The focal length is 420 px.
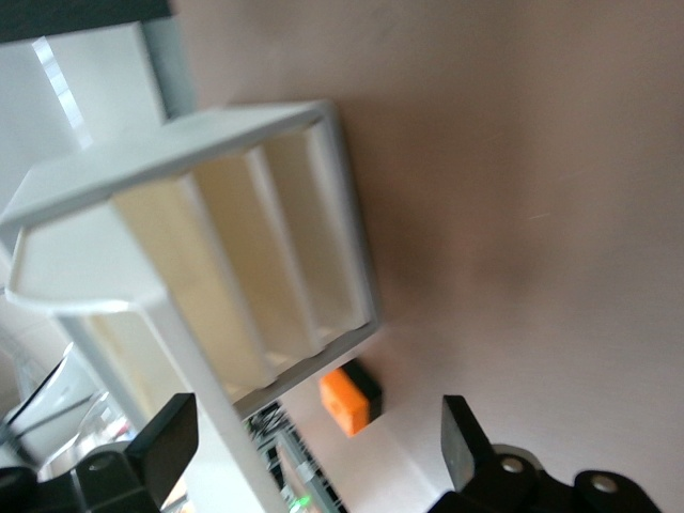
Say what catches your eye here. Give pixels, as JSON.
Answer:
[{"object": "open drawer", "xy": [160, 230]}]

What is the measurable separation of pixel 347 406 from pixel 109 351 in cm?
34.9

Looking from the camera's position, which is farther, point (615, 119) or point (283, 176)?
point (283, 176)

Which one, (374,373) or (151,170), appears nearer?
(151,170)

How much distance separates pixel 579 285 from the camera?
26.1 centimetres

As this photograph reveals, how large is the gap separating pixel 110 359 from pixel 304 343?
7.93 inches

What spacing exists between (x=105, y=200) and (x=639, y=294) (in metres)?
0.371

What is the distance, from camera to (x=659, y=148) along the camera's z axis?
0.637 ft

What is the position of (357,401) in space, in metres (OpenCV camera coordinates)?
(0.018, 0.206, 0.608)

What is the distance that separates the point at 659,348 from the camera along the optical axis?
23.5 cm

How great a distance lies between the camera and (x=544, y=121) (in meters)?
0.235

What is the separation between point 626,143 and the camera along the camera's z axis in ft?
0.672

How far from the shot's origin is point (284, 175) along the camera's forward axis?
1.379 ft

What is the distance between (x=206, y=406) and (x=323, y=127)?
270 millimetres

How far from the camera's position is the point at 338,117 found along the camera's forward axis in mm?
407

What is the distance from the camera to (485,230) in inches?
12.13

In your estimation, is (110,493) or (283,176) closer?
(110,493)

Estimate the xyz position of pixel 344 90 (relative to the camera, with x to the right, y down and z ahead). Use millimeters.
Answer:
(-1, -158, 381)
